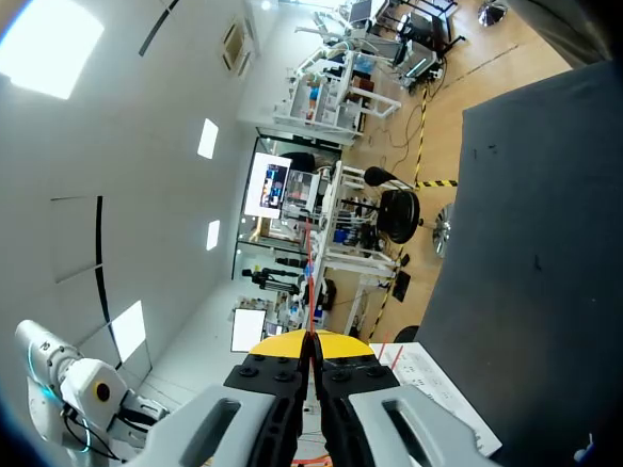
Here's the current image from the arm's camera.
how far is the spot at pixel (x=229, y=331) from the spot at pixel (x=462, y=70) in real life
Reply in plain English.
They're about 4.90 metres apart.
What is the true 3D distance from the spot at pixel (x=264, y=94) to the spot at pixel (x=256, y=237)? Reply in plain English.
Best guess: 3.52 metres.
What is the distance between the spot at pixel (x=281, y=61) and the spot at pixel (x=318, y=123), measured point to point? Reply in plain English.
I get 1.78 metres.
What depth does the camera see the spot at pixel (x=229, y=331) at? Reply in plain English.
Looks like 3.74 metres.
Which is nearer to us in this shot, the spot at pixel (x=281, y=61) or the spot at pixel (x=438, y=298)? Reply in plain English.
The nearer one is the spot at pixel (x=438, y=298).
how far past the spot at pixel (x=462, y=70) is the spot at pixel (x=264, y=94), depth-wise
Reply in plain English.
The gap is 2.85 metres.
